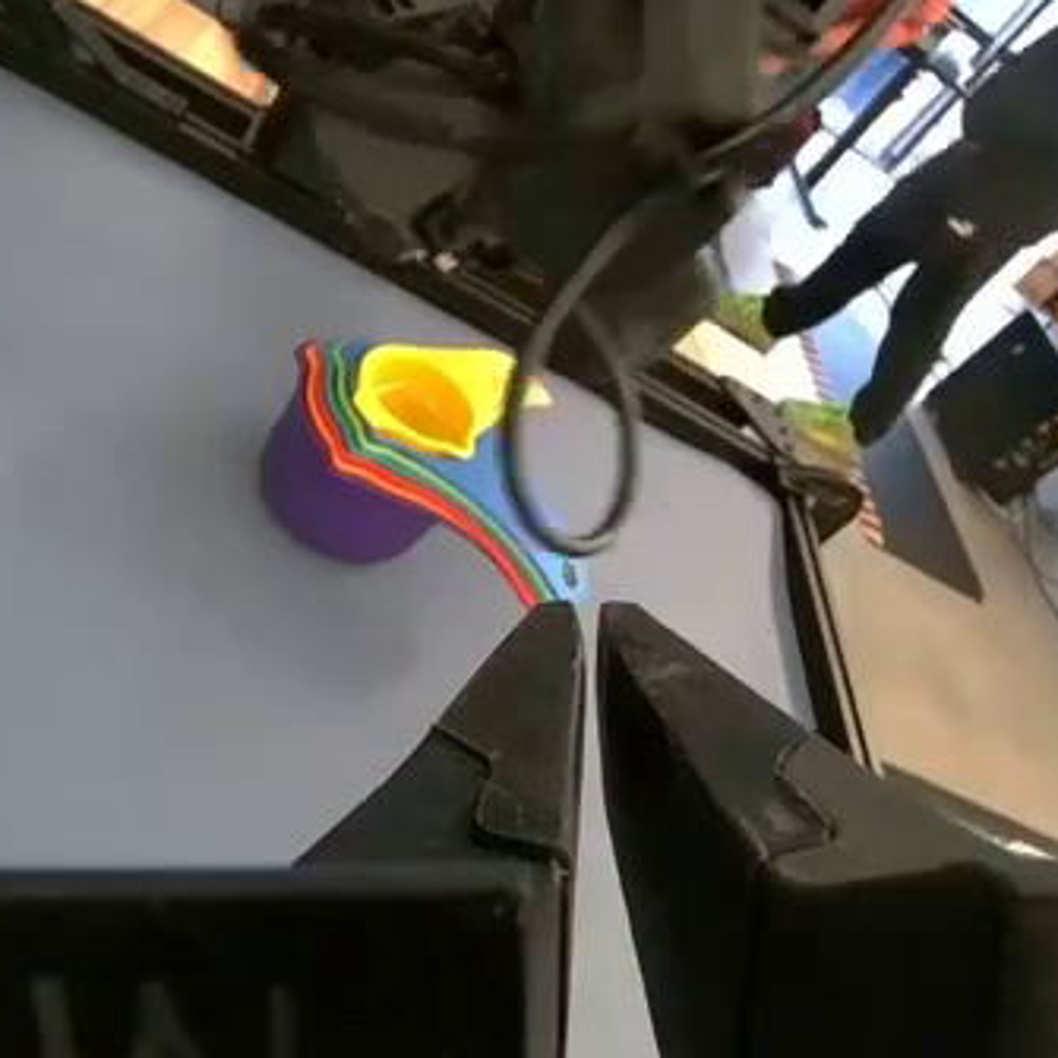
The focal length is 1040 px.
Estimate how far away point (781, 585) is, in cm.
62.3
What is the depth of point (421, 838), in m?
0.062
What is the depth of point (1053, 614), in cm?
310.3
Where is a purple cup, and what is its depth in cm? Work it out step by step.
Position in the image: (361, 525)
Opposite edges: (274, 430), (389, 556)
Size in pixels = √((389 - 274)² + (556 - 430)²) = 171 px
True size ≈ 6.9 cm
Distance = focal length × true size / size in pixels = 1040 × 6.9 / 171 = 42.0 cm
